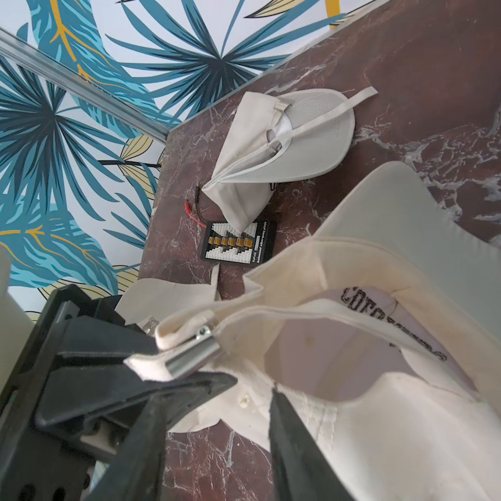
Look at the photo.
Prompt: I need to center on the small black connector board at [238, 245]. Shift left or right? Answer in JSON.
Response: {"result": "right"}

Prompt: The white perforated cap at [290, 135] is the target. How far do I shift sideways and vertically to align, in inches? Answer in JSON. Positive means right and down.
Response: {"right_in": 3.9, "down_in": -1.7}

Prompt: For the shiny silver metal buckle, what's the left/right correction for the gripper, in inches? Answer in JSON. Count right as positive.
Response: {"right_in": -0.4}

Prompt: would 6 in of forward travel leave the gripper short of the small black connector board
Answer in JSON.
Response: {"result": true}

Prompt: What's the distance to the white perforated cap from the camera position, in inches? Answer in JSON.
Response: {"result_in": 15.0}

Prompt: Tell me how much farther the gripper must advance to line up with the shiny silver metal buckle. (Unit: inches) Answer in JSON.
Response: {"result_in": 0.8}

